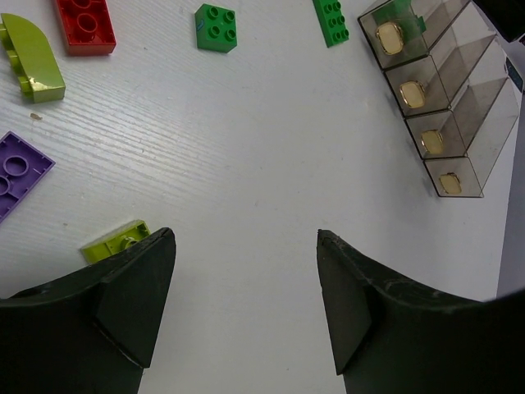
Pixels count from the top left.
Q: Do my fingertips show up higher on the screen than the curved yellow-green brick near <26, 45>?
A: No
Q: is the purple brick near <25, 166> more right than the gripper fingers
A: No
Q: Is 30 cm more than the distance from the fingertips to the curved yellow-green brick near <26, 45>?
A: Yes
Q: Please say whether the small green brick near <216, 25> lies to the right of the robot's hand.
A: No
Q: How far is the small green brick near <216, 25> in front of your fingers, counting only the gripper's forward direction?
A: 21.4 cm
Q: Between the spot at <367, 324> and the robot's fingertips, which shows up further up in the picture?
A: The robot's fingertips
